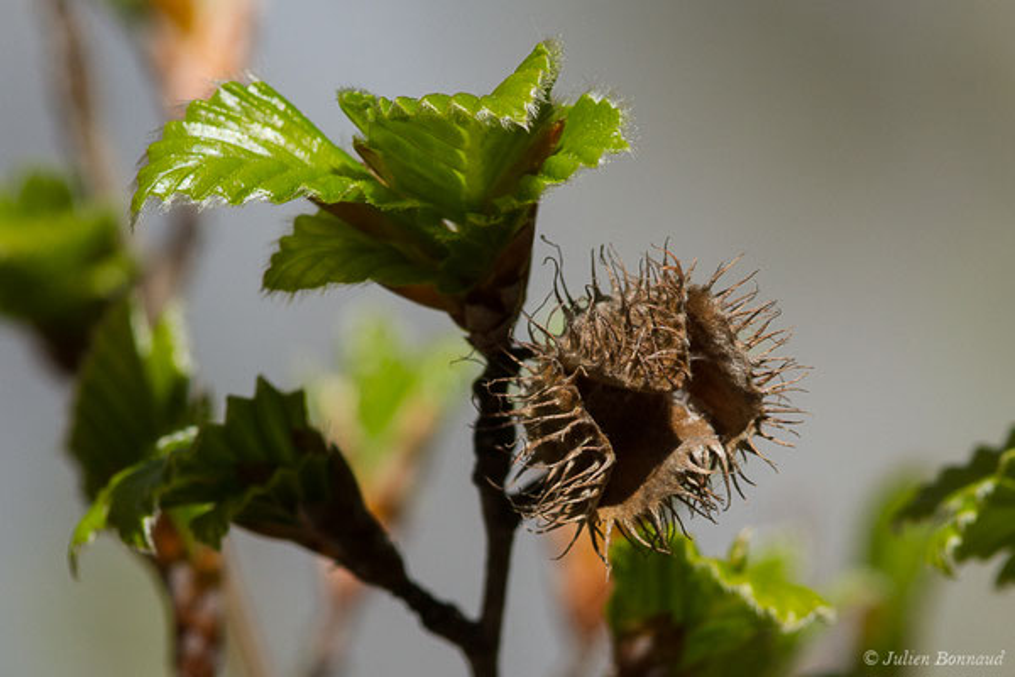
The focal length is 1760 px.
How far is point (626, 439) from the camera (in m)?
0.130
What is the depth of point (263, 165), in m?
0.127
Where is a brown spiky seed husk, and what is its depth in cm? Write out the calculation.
Position in the image: (648, 400)
Endpoints: (537, 528), (750, 278)
Size in pixels = √((750 − 537)² + (528 − 278)²) = 328 px
Real size ≈ 2.4 cm
Depth = focal length × real size ÷ size in pixels = 1760 × 2.4 ÷ 328 = 12.9 cm
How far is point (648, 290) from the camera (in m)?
0.132
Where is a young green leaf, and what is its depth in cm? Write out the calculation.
Position in the image: (241, 484)
Endpoints: (98, 495), (356, 484)
Size in pixels = √((356 − 98)² + (495 − 484)²) = 258 px
Real size ≈ 2.1 cm
Depth = focal length × real size ÷ size in pixels = 1760 × 2.1 ÷ 258 = 14.3 cm
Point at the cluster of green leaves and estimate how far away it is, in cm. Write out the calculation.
Position in the image: (396, 178)
Endpoints: (136, 192), (626, 148)
Size in pixels = √((626 − 136)² + (192 − 148)²) = 492 px
Real size ≈ 3.6 cm
Depth = focal length × real size ÷ size in pixels = 1760 × 3.6 ÷ 492 = 12.9 cm
